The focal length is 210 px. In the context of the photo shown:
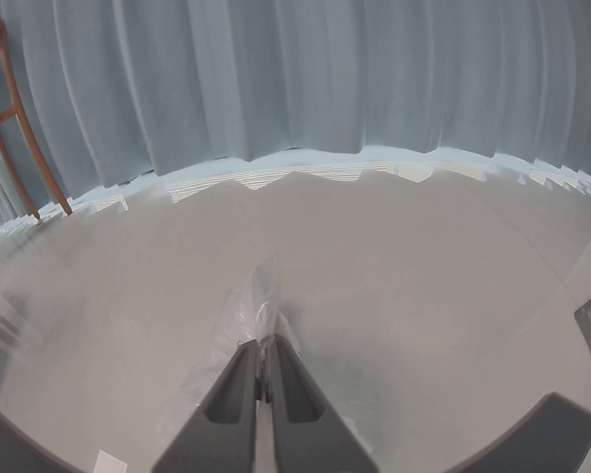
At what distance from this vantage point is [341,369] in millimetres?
134

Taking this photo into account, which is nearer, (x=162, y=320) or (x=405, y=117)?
(x=162, y=320)

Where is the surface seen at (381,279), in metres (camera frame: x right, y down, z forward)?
(0.085, 0.041, 0.198)

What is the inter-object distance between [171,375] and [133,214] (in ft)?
1.242

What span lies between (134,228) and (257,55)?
41.6 centimetres

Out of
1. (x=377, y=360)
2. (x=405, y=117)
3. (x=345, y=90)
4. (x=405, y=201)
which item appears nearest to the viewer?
(x=377, y=360)

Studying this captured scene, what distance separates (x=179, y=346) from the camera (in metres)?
0.146

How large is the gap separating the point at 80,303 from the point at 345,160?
0.547 meters

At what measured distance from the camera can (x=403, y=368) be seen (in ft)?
0.425

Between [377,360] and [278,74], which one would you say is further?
[278,74]

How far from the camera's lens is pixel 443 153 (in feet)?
1.557

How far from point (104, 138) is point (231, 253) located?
1.675ft

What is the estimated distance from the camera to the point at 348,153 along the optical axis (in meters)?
0.438

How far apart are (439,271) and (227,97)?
1.570 feet

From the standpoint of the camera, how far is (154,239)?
0.278 m

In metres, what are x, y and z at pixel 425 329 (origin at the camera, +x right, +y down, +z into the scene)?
(0.109, 0.076, 0.151)

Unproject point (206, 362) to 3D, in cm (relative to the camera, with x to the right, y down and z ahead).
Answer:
(-6.3, 9.3, 12.8)

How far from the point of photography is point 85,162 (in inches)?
16.46

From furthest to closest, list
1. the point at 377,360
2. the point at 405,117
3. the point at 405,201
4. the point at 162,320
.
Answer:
the point at 405,117, the point at 405,201, the point at 162,320, the point at 377,360

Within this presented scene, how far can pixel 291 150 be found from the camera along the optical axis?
1.616ft

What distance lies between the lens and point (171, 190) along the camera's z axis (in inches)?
17.39

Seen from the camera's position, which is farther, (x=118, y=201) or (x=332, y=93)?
(x=118, y=201)

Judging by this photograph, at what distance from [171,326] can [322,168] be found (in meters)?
0.414
